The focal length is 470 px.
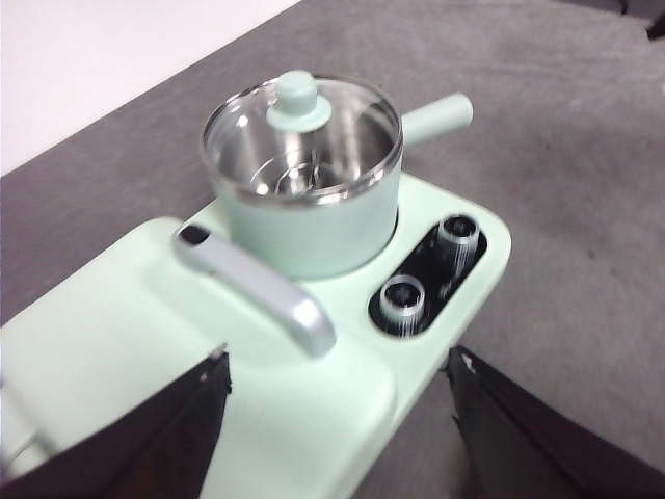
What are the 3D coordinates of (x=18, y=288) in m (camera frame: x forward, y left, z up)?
(0.477, 0.324, -0.039)

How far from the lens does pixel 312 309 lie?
29.0cm

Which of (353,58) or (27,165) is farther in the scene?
(353,58)

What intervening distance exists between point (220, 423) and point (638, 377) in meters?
0.375

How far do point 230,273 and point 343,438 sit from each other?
12.5 centimetres

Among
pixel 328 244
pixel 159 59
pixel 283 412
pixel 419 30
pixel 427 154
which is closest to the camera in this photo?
pixel 283 412

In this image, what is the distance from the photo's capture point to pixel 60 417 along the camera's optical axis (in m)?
0.296

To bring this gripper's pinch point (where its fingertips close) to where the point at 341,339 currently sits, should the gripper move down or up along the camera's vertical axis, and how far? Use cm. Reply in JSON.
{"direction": "down", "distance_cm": 3.0}

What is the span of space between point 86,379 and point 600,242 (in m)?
0.458

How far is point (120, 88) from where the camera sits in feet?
2.206

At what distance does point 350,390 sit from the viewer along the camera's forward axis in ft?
0.952

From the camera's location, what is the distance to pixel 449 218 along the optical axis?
15.57 inches

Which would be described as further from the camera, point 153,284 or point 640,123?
point 640,123

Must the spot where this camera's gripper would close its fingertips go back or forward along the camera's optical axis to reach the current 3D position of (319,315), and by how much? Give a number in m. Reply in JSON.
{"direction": "forward", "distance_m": 0.168}

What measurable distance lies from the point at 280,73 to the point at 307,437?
58.2 cm

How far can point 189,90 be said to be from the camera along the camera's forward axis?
69.7 cm

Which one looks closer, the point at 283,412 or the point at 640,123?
the point at 283,412

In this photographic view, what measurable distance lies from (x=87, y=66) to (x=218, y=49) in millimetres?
220

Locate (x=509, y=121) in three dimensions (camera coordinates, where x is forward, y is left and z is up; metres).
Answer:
(0.603, -0.215, 0.164)

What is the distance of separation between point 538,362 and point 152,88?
0.639 meters

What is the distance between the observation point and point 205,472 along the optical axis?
10.6 cm

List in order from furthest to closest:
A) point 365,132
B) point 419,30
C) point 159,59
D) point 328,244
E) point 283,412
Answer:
point 419,30, point 159,59, point 365,132, point 328,244, point 283,412

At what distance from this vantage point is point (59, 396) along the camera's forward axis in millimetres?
304

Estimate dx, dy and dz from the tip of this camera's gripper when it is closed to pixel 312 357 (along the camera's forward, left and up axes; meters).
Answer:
(0.182, 0.019, -0.040)

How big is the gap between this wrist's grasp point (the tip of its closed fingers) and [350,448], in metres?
0.170

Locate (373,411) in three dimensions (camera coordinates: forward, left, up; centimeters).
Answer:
(28.4, -2.0, -9.7)

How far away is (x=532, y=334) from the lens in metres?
0.406
